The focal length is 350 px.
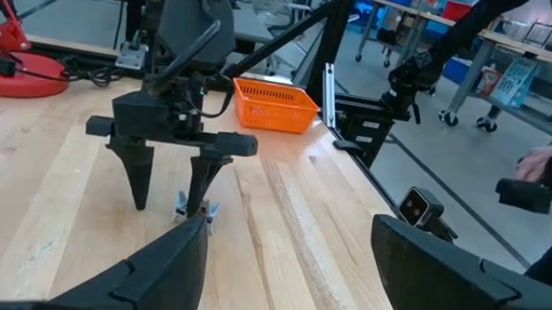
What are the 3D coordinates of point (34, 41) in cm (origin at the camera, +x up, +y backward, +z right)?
(23.6, -69.8, -50.3)

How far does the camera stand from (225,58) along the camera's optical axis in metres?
0.302

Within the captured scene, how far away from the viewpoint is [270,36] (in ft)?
3.764

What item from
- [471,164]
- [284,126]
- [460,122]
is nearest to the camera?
[284,126]

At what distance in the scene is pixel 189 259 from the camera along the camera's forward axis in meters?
0.085

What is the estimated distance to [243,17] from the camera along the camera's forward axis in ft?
4.177

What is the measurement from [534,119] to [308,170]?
12.049ft

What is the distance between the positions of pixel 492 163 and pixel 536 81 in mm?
1036

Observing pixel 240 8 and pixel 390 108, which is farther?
pixel 240 8

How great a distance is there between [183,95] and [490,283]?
0.295 meters

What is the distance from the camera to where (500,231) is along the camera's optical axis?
2.232 m

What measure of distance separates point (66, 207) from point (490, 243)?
234.3 centimetres

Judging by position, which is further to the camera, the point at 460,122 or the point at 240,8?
the point at 460,122

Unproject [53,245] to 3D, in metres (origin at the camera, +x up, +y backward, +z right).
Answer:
(-0.085, -0.311, -0.209)

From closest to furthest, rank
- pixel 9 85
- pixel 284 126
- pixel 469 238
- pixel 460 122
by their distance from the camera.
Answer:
pixel 9 85
pixel 284 126
pixel 469 238
pixel 460 122

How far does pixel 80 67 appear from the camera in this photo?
2.151ft

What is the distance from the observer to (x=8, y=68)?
0.516 m

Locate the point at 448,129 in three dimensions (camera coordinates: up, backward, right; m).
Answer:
(0.271, -3.797, 1.817)

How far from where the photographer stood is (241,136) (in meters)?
0.344

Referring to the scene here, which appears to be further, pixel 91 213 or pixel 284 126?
pixel 284 126

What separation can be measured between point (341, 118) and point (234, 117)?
31.9 cm

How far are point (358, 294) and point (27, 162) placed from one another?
410 millimetres

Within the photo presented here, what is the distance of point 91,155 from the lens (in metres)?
0.450
